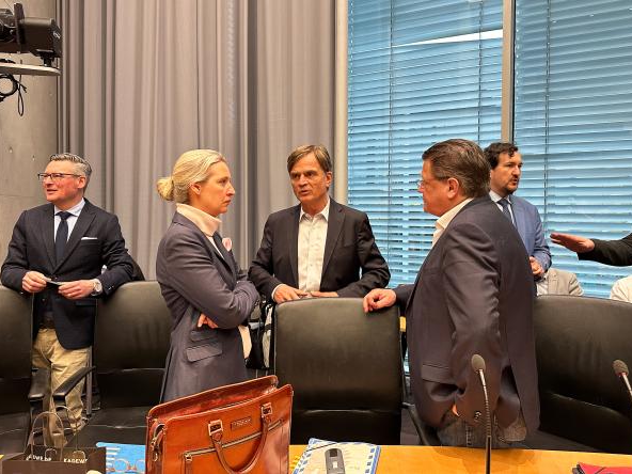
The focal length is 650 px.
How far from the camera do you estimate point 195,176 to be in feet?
7.72

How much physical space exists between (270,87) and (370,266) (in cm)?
189

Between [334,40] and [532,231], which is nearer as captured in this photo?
[532,231]

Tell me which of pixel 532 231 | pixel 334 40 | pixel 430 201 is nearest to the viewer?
pixel 430 201

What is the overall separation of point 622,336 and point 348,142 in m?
2.85

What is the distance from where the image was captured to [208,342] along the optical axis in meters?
2.31

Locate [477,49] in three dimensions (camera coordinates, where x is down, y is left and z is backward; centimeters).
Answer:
(-123, -106, -426)

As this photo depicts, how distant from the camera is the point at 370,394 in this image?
2.30 meters

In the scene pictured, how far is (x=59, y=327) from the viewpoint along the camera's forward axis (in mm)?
3155

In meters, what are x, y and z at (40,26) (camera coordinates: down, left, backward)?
(-1.07, 1.40, -3.30)

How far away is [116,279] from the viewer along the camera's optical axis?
301 cm

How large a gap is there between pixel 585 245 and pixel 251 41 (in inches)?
106

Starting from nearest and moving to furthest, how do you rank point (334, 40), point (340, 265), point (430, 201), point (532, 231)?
point (430, 201)
point (340, 265)
point (532, 231)
point (334, 40)

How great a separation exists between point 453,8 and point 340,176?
135 cm

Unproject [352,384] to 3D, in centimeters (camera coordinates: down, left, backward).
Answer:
(52, -13, -230)

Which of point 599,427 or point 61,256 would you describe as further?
point 61,256

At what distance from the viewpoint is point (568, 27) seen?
157 inches

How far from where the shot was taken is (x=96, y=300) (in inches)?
118

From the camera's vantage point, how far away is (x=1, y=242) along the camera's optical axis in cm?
403

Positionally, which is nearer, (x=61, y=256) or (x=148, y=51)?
(x=61, y=256)

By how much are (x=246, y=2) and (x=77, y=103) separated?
1458mm

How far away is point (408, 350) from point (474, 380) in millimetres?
411

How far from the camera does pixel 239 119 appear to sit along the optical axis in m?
4.48
